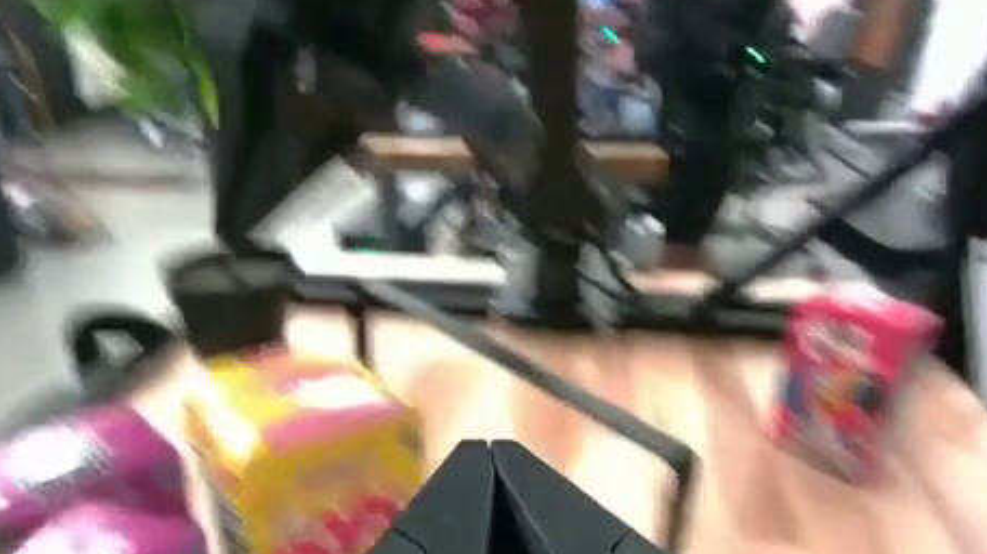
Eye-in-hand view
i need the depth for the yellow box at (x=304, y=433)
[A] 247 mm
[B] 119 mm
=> [A] 247 mm
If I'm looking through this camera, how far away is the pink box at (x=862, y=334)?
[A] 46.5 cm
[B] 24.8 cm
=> [A] 46.5 cm
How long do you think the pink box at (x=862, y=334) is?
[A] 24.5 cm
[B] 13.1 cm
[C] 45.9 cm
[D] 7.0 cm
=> [B] 13.1 cm
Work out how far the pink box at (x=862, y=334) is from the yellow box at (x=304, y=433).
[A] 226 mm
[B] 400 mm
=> [B] 400 mm
